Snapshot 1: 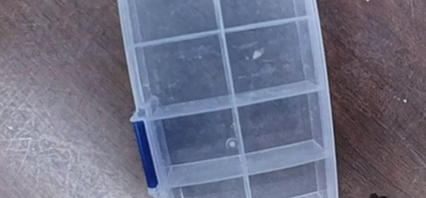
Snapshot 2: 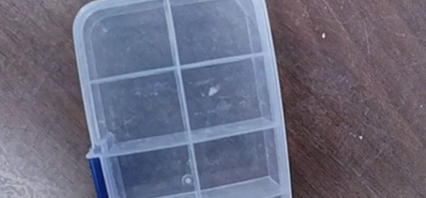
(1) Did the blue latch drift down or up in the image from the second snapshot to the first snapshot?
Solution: Up
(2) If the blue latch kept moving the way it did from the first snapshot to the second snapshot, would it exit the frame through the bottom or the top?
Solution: The bottom
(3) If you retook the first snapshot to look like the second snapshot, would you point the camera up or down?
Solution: Up
